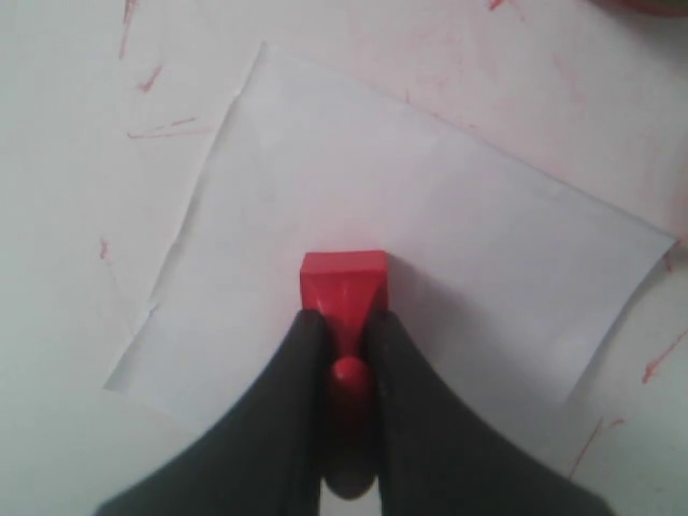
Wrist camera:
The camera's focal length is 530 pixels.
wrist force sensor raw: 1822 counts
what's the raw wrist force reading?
1822 counts
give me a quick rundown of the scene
Two dark gripper fingers reach in from the bottom around a red, blocky object. It's over a white sheet lying at an angle on a pale surface. The surface around the sheet has scattered red marks, and part of a rounded reddish object shows at the top right.
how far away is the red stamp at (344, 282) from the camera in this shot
It's about 11.7 centimetres away.
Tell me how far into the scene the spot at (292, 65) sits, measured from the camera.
It's roughly 12.2 centimetres from the lens.
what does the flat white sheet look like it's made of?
paper
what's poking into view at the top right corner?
curved edge of a dark reddish object
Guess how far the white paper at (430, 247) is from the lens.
I'd estimate 13.0 centimetres.
